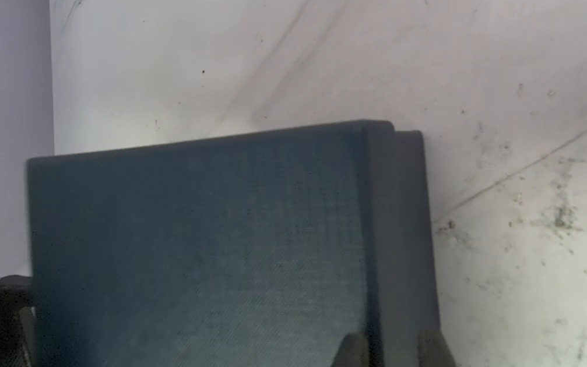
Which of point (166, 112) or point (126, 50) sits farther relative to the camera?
point (126, 50)

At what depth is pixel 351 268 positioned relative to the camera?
0.096 meters

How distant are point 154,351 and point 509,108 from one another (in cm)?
14.3

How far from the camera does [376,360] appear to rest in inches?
3.58

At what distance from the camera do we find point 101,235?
16.3 cm

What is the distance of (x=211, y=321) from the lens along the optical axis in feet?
0.425

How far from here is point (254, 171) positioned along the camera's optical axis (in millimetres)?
114

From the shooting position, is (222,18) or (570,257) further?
(222,18)

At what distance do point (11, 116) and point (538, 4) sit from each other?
2.117 ft

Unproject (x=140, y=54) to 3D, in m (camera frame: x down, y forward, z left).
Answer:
(-0.108, 0.374, 0.128)

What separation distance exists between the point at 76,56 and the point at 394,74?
44.7 centimetres

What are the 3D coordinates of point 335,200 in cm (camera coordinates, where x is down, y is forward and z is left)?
(0.4, 9.9, -1.1)

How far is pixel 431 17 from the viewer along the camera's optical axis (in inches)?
5.97

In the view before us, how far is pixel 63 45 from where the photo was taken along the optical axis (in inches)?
21.05

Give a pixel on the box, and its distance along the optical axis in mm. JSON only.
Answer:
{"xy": [200, 303], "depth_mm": 132}

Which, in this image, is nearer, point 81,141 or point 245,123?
point 245,123

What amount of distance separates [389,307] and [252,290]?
40mm

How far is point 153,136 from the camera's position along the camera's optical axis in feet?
1.200
